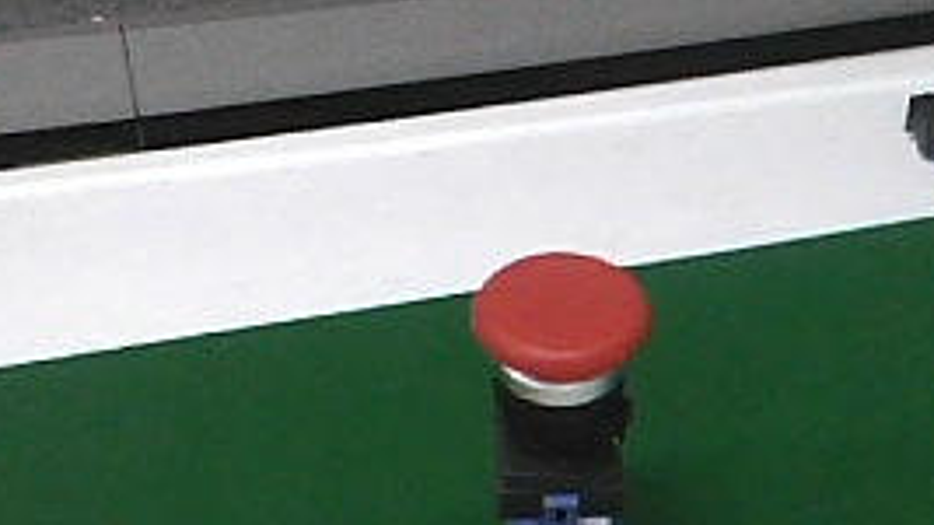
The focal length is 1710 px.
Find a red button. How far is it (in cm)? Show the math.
Position in the image: (564, 320)
Endpoints: (473, 318), (652, 318)
Size in the image = 652 - 473 = 179 px
True size ~ 3.7 cm
Depth = focal length * true size / size in the image = 1710 * 3.7 / 179 = 35.3 cm
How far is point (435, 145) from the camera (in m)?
0.636
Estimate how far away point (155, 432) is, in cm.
44.3
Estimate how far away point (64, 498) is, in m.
0.429
